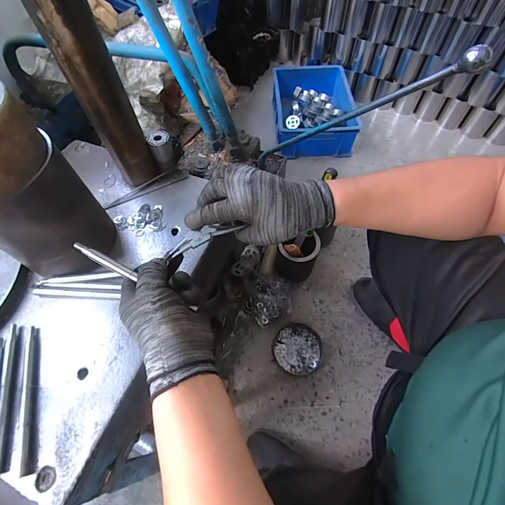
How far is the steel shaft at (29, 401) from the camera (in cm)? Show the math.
Endpoints: (31, 326), (25, 476)
True span: about 18.2 cm
Span in pixels = sqrt((31 - 25)^2 + (476 - 326)^2) = 150 px
Focal length: about 300 px
Distance from the camera = focal length * true span / span in pixels = 300 * 18.2 / 150 = 36.4 cm
